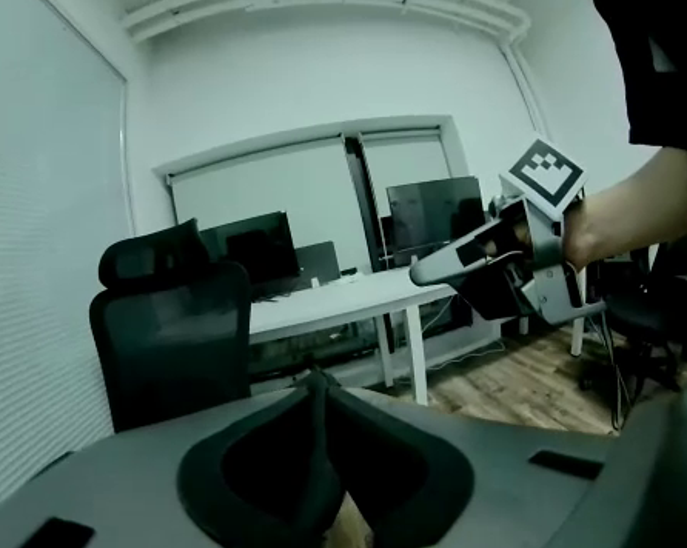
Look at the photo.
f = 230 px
Question: From the camera's point of view, is point (x=153, y=345) or point (x=422, y=99) farther away? Format: JSON
Answer: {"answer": "point (x=422, y=99)"}

Question: Need depth of point (x=241, y=180) from the camera. Measure in meters. Format: JSON
Answer: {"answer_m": 1.62}

Question: Let me know the depth of point (x=470, y=106). Measure in meters. Format: JSON
Answer: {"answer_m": 1.79}

Question: is point (x=367, y=148) more distant from the lens than point (x=213, y=228)
Format: JSON
Answer: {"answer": true}

Question: Let me know the depth of point (x=230, y=139). Measure in meters. Format: JSON
Answer: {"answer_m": 1.43}

